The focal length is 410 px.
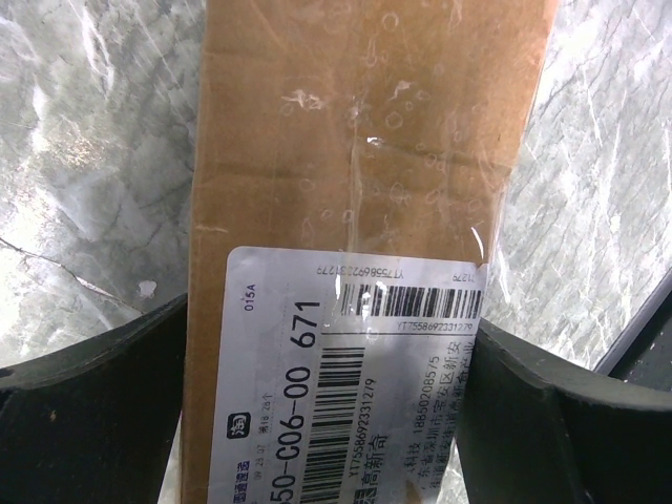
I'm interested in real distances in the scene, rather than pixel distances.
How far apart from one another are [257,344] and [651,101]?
0.25 metres

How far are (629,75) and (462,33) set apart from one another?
0.574 feet

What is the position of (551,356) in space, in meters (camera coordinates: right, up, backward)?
(0.048, -0.023, -0.091)

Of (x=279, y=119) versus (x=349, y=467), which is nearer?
(x=279, y=119)

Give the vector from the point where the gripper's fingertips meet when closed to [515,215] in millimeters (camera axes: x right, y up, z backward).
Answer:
(95, 37, -52)

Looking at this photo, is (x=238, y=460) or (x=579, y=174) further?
(x=579, y=174)

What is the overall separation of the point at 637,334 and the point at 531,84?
0.26 m

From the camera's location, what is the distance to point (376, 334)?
97 millimetres

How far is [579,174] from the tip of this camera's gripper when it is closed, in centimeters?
15.7

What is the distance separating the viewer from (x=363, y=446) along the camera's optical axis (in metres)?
0.10

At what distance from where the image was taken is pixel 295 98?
8.0cm

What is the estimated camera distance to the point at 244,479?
3.82 inches

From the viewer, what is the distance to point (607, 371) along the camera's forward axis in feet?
0.89

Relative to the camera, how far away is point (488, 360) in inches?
3.71

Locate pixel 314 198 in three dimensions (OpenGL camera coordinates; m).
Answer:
(-0.004, 0.012, -0.086)

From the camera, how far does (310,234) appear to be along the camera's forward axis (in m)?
0.09

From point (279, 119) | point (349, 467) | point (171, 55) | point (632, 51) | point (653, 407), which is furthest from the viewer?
point (632, 51)

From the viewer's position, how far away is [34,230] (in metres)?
0.13

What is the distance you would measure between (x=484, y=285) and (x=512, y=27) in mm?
59

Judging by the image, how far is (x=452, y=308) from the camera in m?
0.10

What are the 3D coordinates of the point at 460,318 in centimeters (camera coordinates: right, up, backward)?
(3.2, -1.6, -10.3)

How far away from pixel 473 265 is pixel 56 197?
0.13 metres

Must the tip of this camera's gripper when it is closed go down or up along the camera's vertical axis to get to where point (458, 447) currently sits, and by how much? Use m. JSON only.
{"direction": "down", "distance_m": 0.037}

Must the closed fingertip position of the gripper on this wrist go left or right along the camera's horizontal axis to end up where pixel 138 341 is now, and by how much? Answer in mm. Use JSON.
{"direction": "left", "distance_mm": 41}

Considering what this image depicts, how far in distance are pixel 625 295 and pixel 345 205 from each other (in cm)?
25.0

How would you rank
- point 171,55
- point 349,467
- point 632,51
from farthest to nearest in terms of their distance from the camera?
point 632,51
point 171,55
point 349,467

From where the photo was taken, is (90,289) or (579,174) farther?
(579,174)
